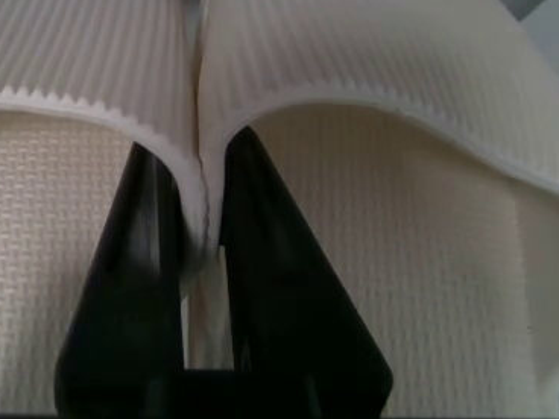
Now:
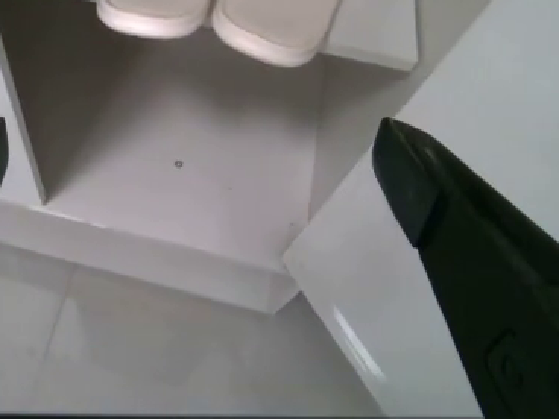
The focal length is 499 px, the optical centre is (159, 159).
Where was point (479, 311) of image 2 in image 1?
on the gripper
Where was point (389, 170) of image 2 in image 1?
on the gripper
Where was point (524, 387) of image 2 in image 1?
on the gripper
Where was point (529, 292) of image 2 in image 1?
on the gripper
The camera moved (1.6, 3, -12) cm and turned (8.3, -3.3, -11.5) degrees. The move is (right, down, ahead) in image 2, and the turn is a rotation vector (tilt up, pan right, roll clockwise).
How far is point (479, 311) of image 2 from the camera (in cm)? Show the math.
Match in image 1: it moves with the camera, so can't triangulate
Depth by eye ≈ 8.7 cm
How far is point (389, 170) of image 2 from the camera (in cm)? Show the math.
Match in image 1: it moves with the camera, so can't triangulate
Depth by eye ≈ 11.9 cm
